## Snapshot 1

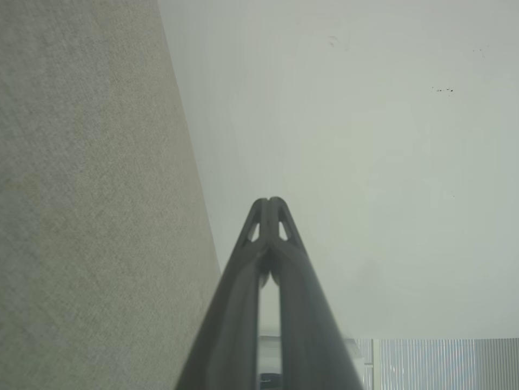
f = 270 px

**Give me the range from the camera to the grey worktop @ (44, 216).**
6.1 inches.

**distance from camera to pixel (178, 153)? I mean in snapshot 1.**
12.5 inches.

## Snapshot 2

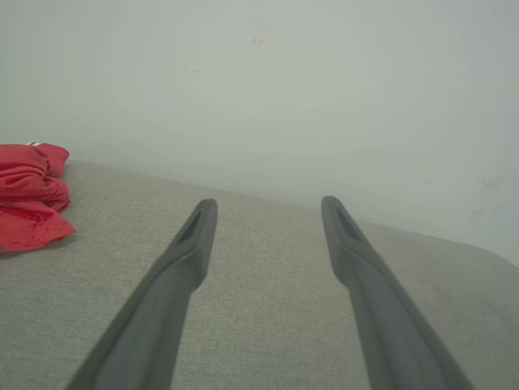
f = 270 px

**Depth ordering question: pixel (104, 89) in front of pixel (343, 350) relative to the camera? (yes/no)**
No.

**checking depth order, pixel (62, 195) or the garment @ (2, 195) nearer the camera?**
The garment @ (2, 195).

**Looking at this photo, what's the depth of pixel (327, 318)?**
11.3 inches.

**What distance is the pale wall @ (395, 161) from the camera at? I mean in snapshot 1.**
24.5 inches.

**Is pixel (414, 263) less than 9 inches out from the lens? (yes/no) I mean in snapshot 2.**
No.

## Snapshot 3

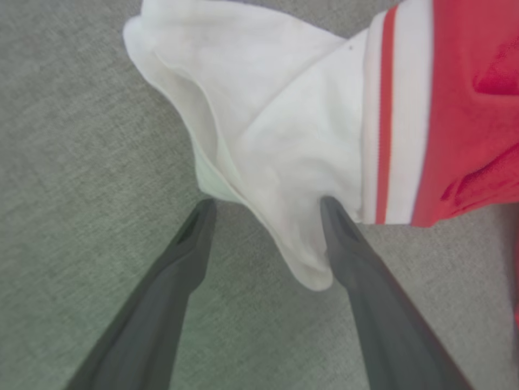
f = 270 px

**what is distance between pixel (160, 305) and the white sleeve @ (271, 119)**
2.6 inches.

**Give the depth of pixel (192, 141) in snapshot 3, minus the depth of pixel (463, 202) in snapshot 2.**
-24.0 inches.

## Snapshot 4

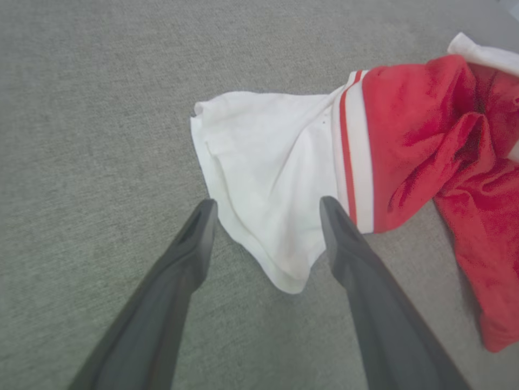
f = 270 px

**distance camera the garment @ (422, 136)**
5.2 inches.

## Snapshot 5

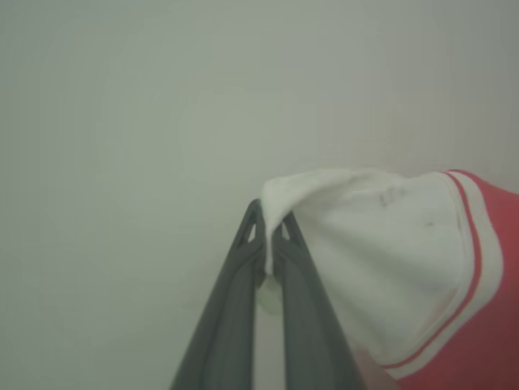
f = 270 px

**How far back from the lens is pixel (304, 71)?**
8.6 inches.

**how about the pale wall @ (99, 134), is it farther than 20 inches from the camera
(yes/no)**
No.

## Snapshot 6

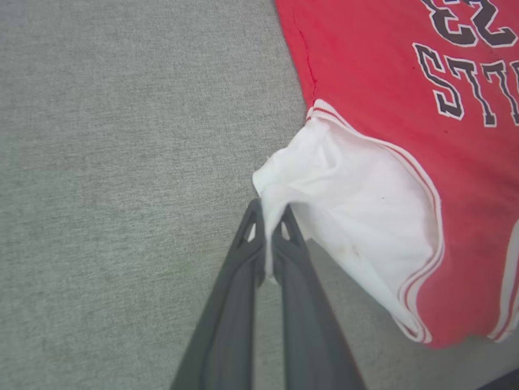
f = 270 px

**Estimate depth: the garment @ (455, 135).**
6.9 inches.

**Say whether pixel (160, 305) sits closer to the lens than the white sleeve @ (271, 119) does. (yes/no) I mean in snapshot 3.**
Yes.

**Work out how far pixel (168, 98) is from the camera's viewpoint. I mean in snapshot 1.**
11.7 inches.

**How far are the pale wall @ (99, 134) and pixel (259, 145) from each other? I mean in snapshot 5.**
5.2 inches.

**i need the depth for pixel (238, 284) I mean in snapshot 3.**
4.2 inches.

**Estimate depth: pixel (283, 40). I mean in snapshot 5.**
8.5 inches.

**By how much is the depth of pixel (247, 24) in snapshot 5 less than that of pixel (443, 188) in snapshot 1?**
16.3 inches.

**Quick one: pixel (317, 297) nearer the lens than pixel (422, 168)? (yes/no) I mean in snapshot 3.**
No.

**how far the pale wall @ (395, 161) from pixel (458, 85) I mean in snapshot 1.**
8.1 inches.

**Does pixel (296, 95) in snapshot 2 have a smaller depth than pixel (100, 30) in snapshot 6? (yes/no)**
No.

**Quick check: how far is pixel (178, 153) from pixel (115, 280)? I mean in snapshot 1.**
6.1 inches.

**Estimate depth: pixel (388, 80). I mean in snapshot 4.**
5.0 inches.

